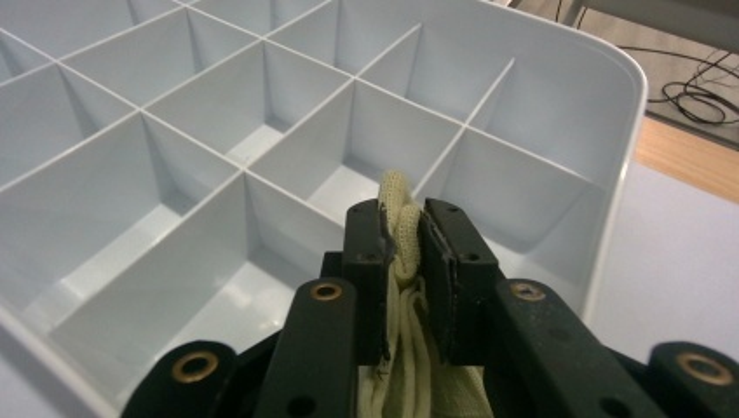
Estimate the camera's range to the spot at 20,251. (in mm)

150

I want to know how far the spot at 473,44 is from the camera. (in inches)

8.8

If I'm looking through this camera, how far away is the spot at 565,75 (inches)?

8.1

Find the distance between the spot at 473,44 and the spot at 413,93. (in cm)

5.4

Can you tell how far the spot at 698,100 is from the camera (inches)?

60.3

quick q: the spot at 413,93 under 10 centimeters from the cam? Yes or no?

No.

